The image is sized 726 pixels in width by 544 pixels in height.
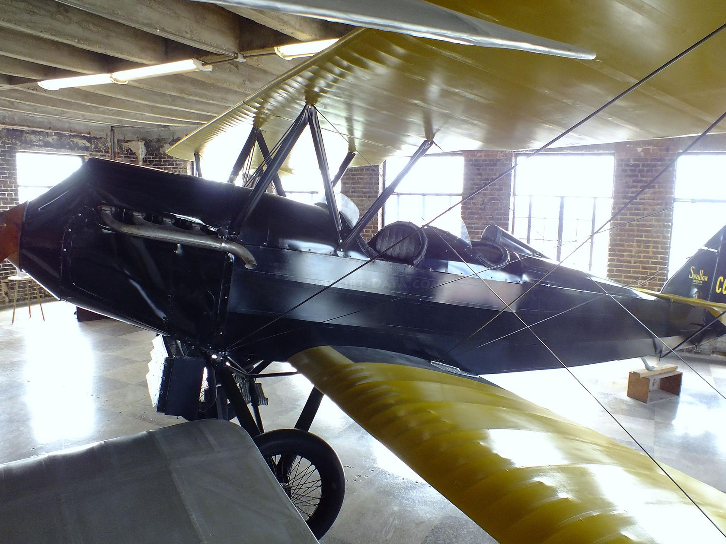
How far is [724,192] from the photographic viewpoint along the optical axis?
592 centimetres

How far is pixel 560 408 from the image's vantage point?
164 inches

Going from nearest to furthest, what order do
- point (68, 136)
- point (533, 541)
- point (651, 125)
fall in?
1. point (533, 541)
2. point (651, 125)
3. point (68, 136)

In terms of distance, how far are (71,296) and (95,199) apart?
1.59ft

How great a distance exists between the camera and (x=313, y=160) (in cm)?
493

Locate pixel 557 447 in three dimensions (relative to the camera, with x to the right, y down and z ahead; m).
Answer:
(0.68, 0.61, 1.63)

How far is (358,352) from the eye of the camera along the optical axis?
2.69 meters

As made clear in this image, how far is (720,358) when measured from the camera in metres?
6.03

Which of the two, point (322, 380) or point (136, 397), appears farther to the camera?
point (136, 397)

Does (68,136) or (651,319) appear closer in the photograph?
(651,319)

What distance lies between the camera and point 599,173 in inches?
265

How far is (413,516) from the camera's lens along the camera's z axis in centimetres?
255

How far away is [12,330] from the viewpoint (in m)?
6.45

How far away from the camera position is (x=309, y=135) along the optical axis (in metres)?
3.95

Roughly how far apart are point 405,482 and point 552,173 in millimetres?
5598

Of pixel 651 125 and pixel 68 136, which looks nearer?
pixel 651 125

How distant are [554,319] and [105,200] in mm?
2796

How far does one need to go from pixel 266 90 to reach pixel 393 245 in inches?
41.9

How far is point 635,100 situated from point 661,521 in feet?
5.75

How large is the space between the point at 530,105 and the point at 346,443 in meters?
2.49

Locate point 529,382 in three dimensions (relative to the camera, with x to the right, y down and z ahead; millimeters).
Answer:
(1747, 1161, 4951)

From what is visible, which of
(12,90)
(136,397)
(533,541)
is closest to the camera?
(533,541)

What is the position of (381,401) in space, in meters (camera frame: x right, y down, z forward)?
(0.08, 0.56, 2.03)
